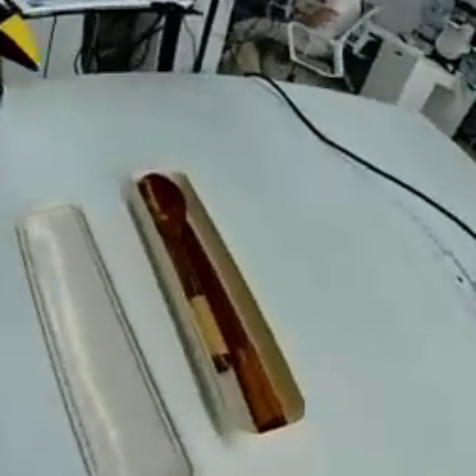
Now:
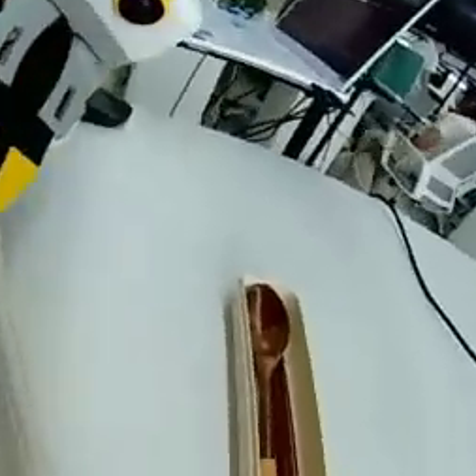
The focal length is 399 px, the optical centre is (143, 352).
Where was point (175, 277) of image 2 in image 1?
[77, 196]
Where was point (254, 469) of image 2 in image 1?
[185, 306]
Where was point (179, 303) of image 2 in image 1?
[87, 214]
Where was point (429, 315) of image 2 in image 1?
[329, 154]
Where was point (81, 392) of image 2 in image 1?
[29, 302]
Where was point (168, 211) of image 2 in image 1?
[57, 151]
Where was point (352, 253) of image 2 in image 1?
[235, 126]
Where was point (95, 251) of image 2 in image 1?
[6, 202]
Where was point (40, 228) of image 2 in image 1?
out of view
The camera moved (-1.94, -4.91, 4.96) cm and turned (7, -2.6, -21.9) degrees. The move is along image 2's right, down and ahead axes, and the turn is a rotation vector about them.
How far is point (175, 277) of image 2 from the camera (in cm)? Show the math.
In image 1: (77, 196)
Lens distortion: too large to triangulate
Depth ≈ 29.4 cm
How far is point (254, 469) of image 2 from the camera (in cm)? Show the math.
In image 1: (185, 306)
Lens distortion: too large to triangulate
Depth ≈ 20.6 cm
